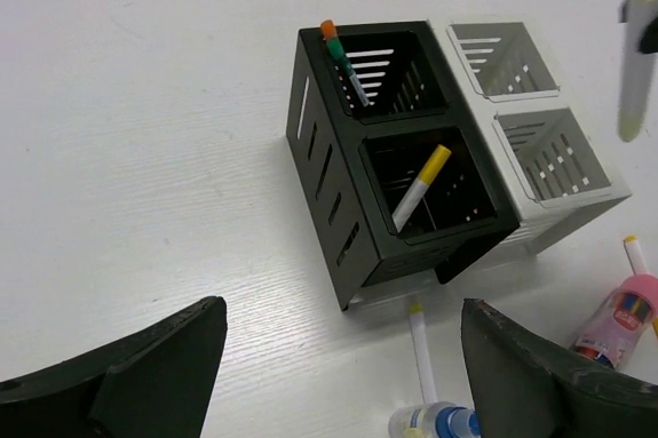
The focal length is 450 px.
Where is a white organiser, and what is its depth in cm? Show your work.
Pixel: (561, 182)
Endpoints: (508, 18), (561, 237)
Apparent span = √((561 − 508)² + (237 − 18)²) = 225 px
Actual span ≈ 19.9 cm
Depth = focal length × actual span ÷ apparent span = 450 × 19.9 ÷ 225 = 39.8 cm
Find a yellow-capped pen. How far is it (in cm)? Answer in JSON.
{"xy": [441, 153], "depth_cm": 33.8}
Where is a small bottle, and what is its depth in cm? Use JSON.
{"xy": [438, 425], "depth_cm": 28.1}
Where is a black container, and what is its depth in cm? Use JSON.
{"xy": [359, 156], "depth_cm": 30.1}
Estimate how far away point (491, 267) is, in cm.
44.5
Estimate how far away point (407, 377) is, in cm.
38.5
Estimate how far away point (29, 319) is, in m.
0.34
